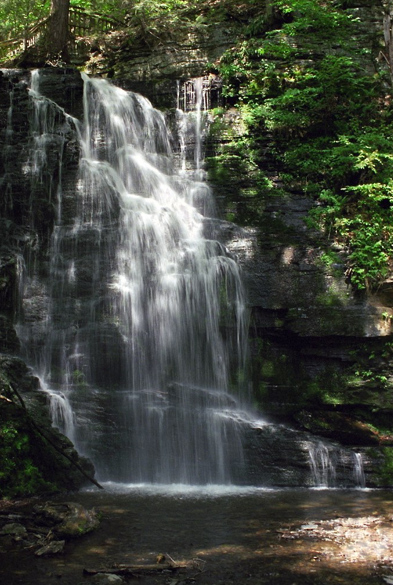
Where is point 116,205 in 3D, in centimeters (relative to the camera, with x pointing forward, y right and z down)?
(1064, -159, -173)

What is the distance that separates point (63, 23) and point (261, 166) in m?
7.34

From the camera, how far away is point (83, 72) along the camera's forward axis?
44.9 feet

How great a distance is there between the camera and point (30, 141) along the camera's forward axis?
11.5 m

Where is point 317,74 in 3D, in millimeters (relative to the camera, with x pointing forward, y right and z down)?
(12226, 2757, -4990)

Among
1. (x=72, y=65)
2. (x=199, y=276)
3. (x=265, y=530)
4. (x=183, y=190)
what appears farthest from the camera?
(x=72, y=65)

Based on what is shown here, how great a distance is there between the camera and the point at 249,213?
1084 centimetres

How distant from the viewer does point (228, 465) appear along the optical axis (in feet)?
27.4

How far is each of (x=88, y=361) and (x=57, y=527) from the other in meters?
3.81

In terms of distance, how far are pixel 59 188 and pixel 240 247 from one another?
3.91 m

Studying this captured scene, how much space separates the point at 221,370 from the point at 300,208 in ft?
12.4

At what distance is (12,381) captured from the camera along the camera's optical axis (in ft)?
26.5

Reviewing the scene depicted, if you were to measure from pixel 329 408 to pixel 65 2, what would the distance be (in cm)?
1269

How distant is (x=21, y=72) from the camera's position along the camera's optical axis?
41.8 ft

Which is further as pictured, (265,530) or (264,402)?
(264,402)

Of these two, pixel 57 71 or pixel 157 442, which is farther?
pixel 57 71

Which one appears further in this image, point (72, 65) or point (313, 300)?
point (72, 65)

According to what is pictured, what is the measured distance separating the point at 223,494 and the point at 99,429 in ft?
7.18

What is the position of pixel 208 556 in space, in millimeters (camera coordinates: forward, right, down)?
(5031, 111, 2453)

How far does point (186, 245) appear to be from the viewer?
10228 millimetres

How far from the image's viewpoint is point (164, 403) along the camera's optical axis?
8.75m

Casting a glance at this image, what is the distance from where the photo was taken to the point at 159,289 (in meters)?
9.66

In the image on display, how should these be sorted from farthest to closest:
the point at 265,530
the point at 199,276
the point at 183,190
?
the point at 183,190 > the point at 199,276 > the point at 265,530
